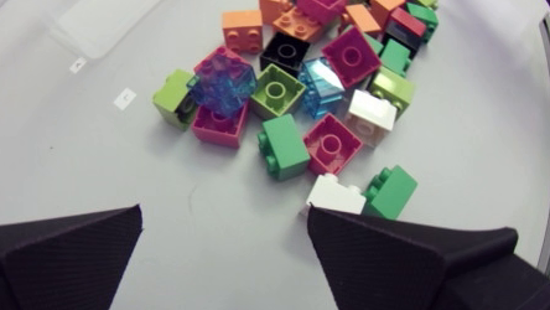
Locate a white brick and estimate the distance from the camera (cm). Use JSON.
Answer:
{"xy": [336, 196], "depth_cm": 15.7}

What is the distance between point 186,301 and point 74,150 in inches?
6.01

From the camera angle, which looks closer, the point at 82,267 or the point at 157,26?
the point at 82,267

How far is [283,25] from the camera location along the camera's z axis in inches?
8.41

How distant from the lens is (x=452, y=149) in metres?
0.20

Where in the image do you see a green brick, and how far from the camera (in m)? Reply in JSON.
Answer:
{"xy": [389, 190], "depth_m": 0.158}

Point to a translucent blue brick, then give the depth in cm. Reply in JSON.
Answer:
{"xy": [224, 84], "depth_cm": 16.4}

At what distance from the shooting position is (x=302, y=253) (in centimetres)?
17.5

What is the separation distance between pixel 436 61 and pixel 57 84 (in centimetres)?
38.0

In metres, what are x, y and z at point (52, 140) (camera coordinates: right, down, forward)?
(-0.197, -0.011, 0.194)

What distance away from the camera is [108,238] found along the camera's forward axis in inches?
2.81

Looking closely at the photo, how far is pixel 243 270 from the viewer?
0.556ft

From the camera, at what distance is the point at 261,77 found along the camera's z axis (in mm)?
192

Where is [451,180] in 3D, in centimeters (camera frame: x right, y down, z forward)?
(14.4, 2.2, 19.4)

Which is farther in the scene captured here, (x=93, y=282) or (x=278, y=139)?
(x=278, y=139)

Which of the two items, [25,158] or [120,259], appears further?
[25,158]

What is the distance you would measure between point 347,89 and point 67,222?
19.2 cm

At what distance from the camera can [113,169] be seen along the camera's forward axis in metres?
0.19

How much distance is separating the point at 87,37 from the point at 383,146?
309mm

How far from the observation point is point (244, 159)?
0.20 m
